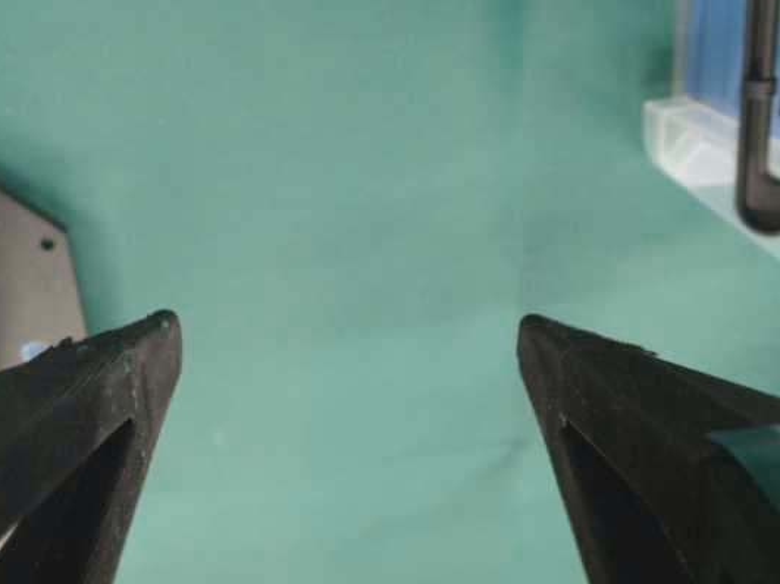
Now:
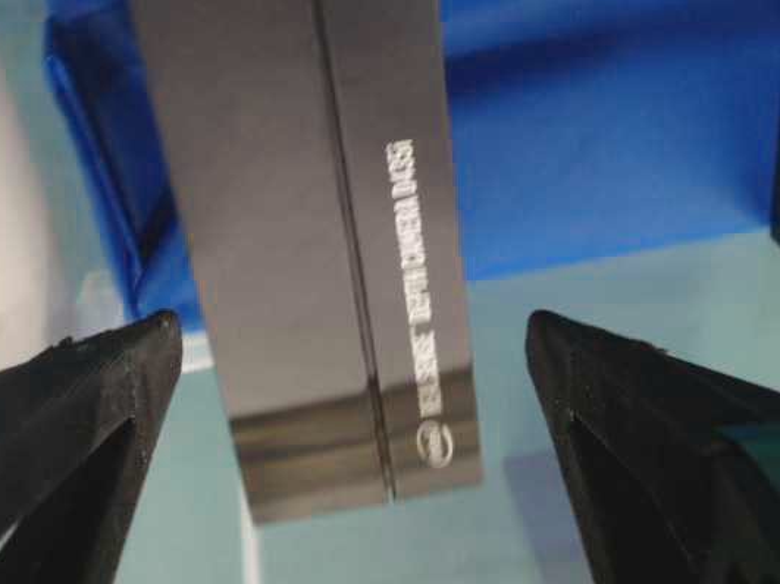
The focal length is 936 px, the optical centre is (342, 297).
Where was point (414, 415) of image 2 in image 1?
out of view
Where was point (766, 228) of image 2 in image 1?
out of view
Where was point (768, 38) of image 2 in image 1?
out of view
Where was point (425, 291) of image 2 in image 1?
out of view
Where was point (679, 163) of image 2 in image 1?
out of view
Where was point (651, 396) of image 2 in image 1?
on the gripper
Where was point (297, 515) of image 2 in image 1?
out of view
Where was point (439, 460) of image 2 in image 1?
out of view
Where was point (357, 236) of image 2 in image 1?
out of view
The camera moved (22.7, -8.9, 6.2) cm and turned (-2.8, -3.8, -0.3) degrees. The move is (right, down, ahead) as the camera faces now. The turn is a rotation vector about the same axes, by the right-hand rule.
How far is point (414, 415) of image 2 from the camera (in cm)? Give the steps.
Same point in image 1: out of view, so can't triangulate
Estimated depth ≈ 20.2 cm
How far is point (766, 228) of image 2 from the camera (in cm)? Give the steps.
Same point in image 1: out of view, so can't triangulate
Estimated depth ≈ 29.5 cm
